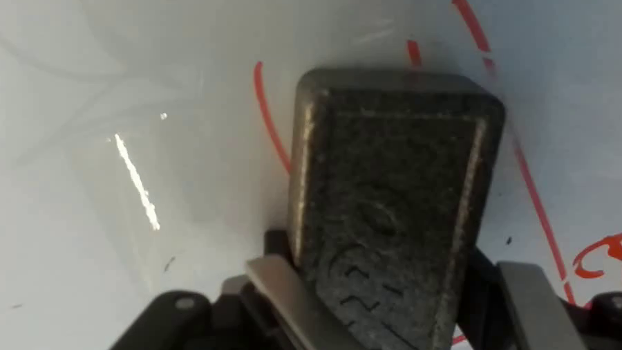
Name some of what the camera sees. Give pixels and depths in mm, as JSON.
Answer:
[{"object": "red markings", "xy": [543, 217], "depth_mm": 179}, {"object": "dark grey block", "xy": [395, 166], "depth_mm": 134}, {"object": "white board", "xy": [35, 229], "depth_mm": 150}]

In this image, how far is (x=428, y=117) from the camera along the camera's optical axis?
13.0 cm

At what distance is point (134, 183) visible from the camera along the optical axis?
0.15 m

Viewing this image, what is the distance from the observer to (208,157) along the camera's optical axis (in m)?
0.15

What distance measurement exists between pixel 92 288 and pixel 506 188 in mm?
140

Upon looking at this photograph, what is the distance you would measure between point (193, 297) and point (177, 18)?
0.07 meters

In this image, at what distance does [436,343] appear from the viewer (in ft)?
0.48

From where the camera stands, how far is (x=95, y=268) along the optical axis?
0.522 ft

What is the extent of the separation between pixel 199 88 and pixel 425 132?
0.207 ft

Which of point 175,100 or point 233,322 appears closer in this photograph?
point 233,322

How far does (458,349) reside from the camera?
19.7cm

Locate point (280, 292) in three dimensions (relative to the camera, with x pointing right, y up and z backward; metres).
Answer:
(-0.007, -0.027, -0.117)

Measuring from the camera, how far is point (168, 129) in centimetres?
14.6

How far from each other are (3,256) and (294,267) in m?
0.09

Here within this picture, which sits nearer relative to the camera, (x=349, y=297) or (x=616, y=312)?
(x=616, y=312)

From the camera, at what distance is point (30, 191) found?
14.5 cm

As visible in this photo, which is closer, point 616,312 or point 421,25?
point 616,312

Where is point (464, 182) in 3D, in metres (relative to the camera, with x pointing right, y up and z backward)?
(0.040, -0.002, -0.136)
